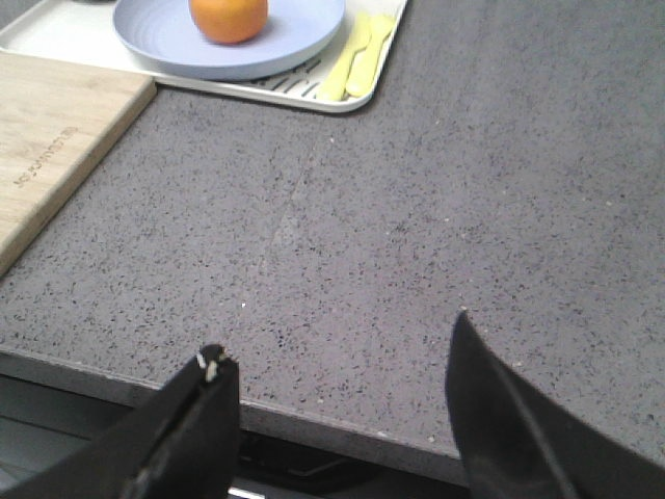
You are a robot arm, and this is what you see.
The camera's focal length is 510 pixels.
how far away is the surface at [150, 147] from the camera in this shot About 41.5 centimetres
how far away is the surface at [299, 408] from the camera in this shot About 27.2 centimetres
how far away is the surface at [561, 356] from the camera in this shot About 29.2 centimetres
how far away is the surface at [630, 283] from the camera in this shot About 32.6 centimetres
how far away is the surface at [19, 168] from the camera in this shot About 37.7 centimetres
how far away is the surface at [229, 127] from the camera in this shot About 43.1 centimetres
